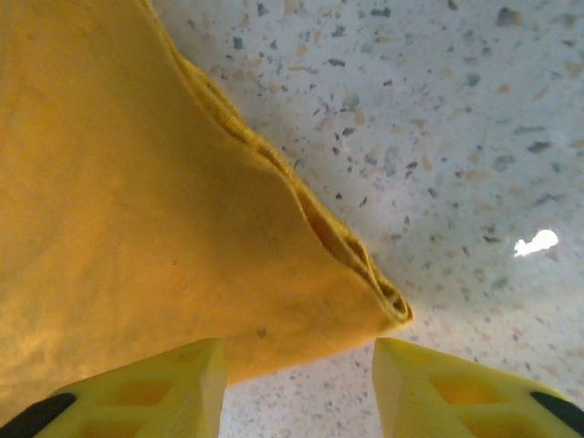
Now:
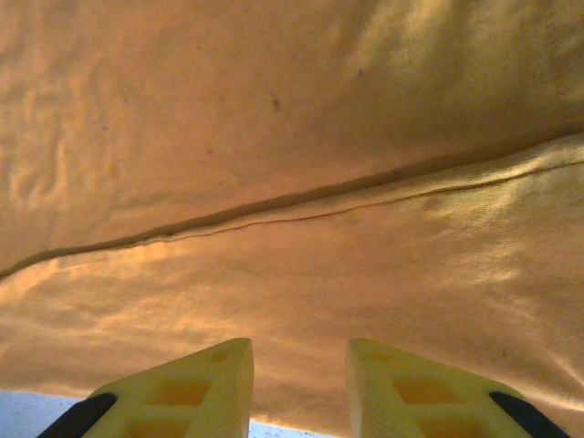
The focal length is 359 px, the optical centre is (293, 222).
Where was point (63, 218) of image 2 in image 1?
hidden
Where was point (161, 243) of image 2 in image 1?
hidden
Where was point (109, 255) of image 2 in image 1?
hidden
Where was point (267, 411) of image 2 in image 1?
out of view
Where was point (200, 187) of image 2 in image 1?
hidden
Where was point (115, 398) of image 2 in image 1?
on the gripper
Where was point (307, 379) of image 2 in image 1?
out of view
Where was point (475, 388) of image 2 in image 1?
on the gripper
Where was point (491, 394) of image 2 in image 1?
on the gripper
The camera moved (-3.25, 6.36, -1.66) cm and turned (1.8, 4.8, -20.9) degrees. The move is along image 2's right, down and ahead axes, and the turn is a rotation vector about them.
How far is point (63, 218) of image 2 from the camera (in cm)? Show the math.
Match in image 1: hidden, so can't triangulate
Estimated depth ≈ 22.0 cm
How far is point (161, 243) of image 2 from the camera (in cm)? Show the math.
Match in image 1: hidden, so can't triangulate
Estimated depth ≈ 18.9 cm
